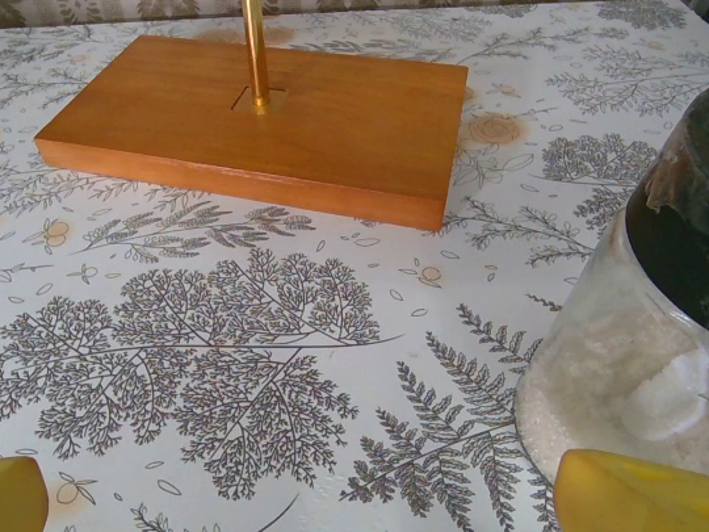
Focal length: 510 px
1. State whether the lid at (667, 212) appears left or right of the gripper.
right
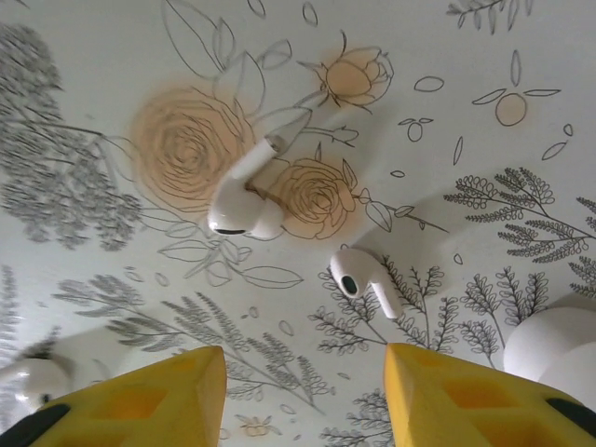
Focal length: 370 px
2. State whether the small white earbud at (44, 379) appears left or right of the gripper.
left
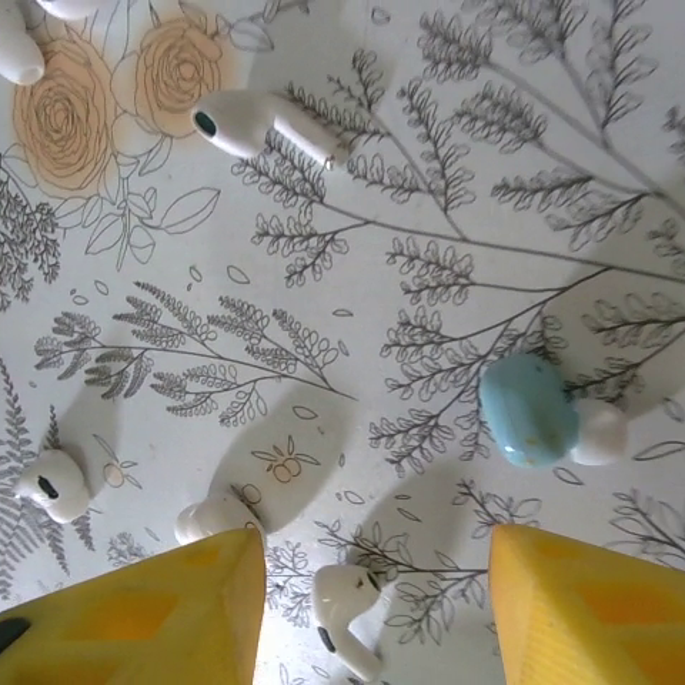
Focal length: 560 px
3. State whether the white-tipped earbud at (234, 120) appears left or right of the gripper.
left
